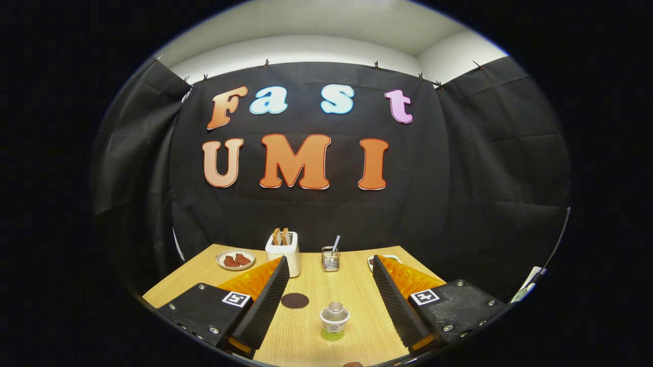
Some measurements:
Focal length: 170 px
**Question:** Estimate the distance from the camera to the wooden table near x=352, y=285. Report lengths in meters.
**Answer:** around 0.480 m

**Question:** Quick one: depth of point x=251, y=78 in meters?
**Answer:** around 0.761 m

**Question:** Along the viewing direction, how far away is point x=267, y=85 in meters?
**Answer:** around 0.766 m

**Question:** please estimate depth for point x=210, y=210
Report lengths in meters.
**Answer:** around 0.815 m

